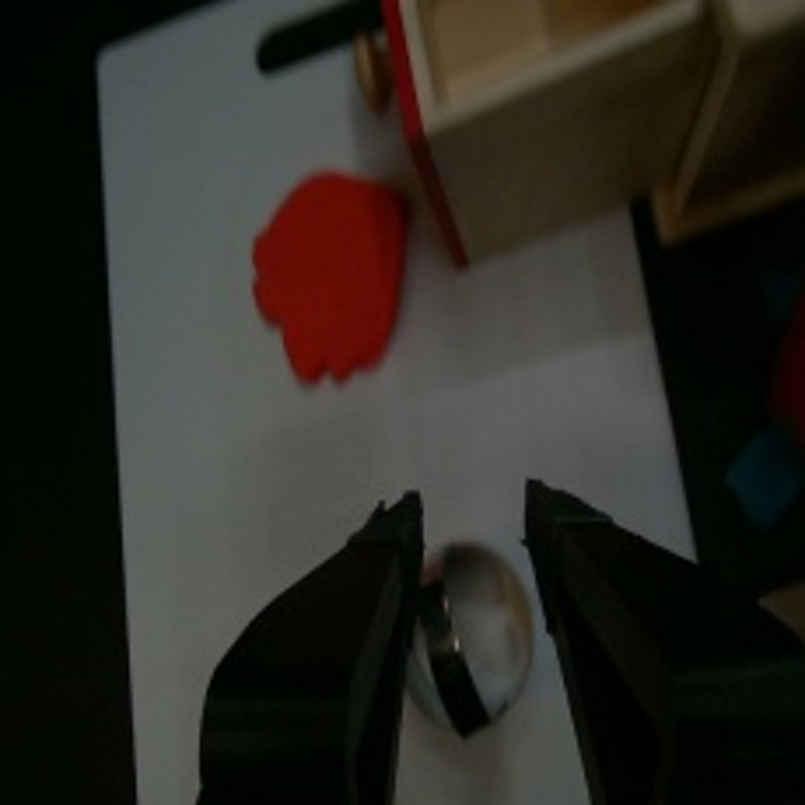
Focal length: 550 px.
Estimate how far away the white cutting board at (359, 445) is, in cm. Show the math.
Real size ~ 26.3 cm
Opposite edges: (121, 459), (670, 429)
Apparent size = sqrt((670 - 121)**2 + (459 - 429)**2) = 550 px
Distance = focal length * real size / apparent size = 550 * 26.3 / 550 = 26.3 cm
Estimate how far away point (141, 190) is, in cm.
29.3
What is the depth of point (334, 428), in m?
0.26
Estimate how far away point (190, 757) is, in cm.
25.0
